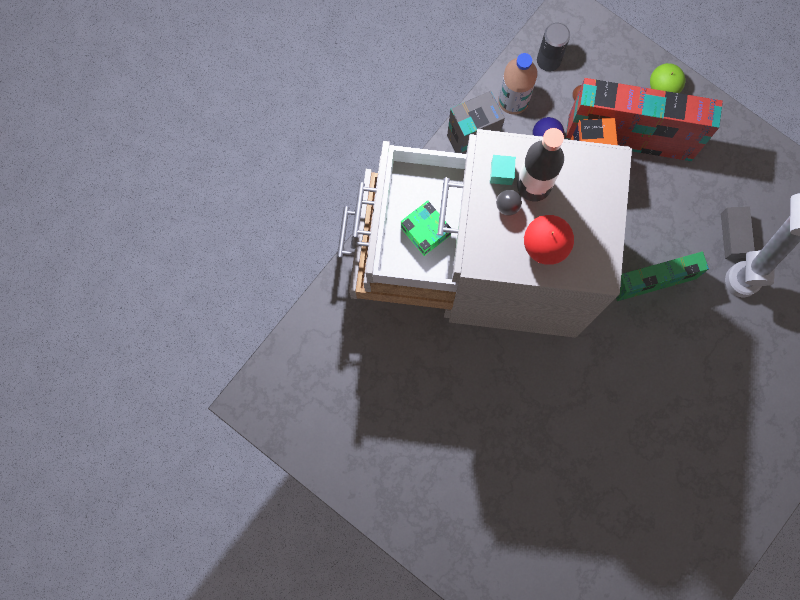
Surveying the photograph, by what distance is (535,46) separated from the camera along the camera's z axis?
233.6 centimetres

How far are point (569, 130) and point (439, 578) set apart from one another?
0.948 meters

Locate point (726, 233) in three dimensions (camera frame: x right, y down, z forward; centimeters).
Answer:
(67.6, -13.8, 222.9)

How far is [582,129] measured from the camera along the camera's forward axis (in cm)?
210.8

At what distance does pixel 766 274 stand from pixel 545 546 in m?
0.684

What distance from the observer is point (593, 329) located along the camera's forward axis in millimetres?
2215

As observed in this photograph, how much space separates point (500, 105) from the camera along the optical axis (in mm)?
2302

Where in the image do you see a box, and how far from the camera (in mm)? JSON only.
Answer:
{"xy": [649, 117], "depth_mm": 2097}

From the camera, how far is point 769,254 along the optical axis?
196.3cm

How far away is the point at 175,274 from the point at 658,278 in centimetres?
156.5

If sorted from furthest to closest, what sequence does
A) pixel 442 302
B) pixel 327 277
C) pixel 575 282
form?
1. pixel 327 277
2. pixel 442 302
3. pixel 575 282

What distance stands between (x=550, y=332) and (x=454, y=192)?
38.7 cm

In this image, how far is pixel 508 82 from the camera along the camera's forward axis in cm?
216.7

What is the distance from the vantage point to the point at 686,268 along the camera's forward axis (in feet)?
7.025

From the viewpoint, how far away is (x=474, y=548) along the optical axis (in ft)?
6.983

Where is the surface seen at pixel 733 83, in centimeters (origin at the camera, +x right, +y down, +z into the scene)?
(101.9, -66.2, 329.0)

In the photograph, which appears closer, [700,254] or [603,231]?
[603,231]

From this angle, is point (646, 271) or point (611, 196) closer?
point (611, 196)

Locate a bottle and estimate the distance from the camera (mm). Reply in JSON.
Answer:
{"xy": [541, 166], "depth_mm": 1664}
